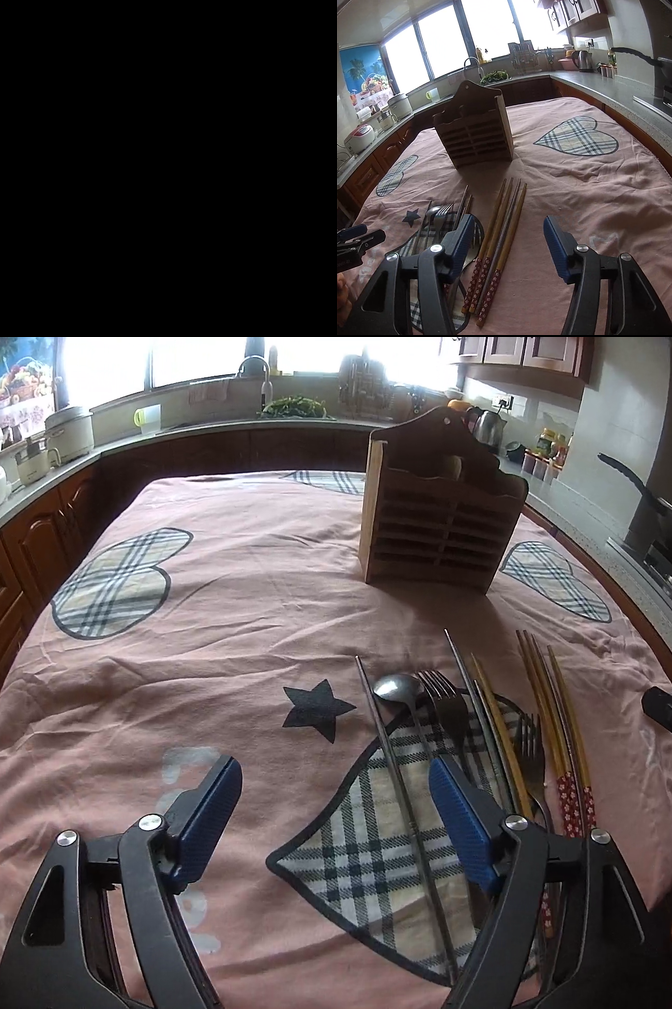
1. How much distance separates the camera from the spoon located at column 403, row 694, in m?
0.21
2. Given 0.1 m, is the tablecloth located at column 224, row 627 nearer the camera than that?
no
3. From the camera's point of view, is the spot at column 369, row 931 more than 0.23 m away?
no
4. how far between the spoon located at column 403, row 694 and the spot at column 433, row 471
[m]
0.23
5. the depth at the wooden utensil holder located at column 438, row 513, in m?
0.25
6. The spot at column 433, row 471 is it farther from camera than the spot at column 141, row 642?
yes
